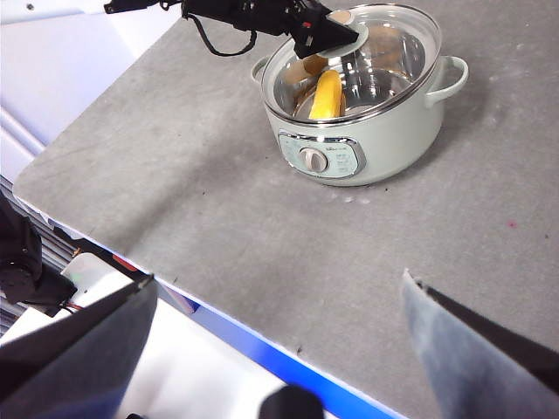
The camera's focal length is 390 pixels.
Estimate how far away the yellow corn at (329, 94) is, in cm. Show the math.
Real size ~ 3.7 cm
Edge pixels: (315, 93), (340, 96)
Size in pixels = sqrt((340 - 315)**2 + (96 - 93)**2) = 25 px
Depth = focal length * real size / size in pixels = 390 * 3.7 / 25 = 57.7 cm
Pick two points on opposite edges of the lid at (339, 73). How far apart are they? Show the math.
Real size ~ 23.0 cm
Edge pixels: (271, 108), (437, 24)
Size in pixels = sqrt((437 - 271)**2 + (108 - 24)**2) = 186 px
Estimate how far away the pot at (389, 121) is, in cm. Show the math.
Real size ~ 22.7 cm
Edge pixels: (277, 140), (441, 56)
Size in pixels = sqrt((441 - 277)**2 + (140 - 56)**2) = 184 px
Depth = focal length * real size / size in pixels = 390 * 22.7 / 184 = 48.1 cm
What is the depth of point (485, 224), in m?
0.48
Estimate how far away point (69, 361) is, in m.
0.08
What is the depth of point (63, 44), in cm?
136.4
